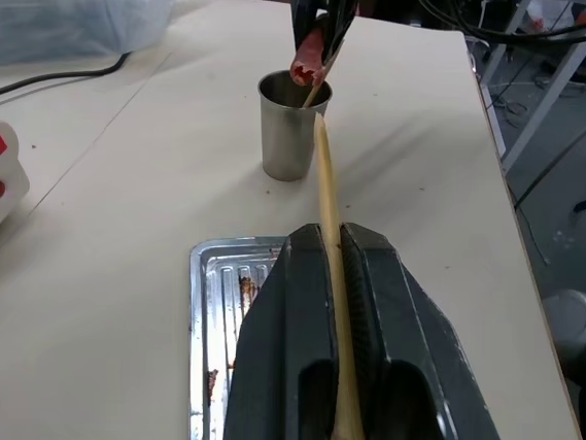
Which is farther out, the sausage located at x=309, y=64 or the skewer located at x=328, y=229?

sausage

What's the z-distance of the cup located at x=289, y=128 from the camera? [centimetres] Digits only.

32.5

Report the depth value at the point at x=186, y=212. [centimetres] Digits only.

33.6

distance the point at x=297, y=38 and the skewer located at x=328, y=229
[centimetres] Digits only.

19.7

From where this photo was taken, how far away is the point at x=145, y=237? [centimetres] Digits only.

31.5

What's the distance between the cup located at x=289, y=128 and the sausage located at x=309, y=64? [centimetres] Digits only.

9.1

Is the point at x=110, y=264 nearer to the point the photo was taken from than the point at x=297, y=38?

No.

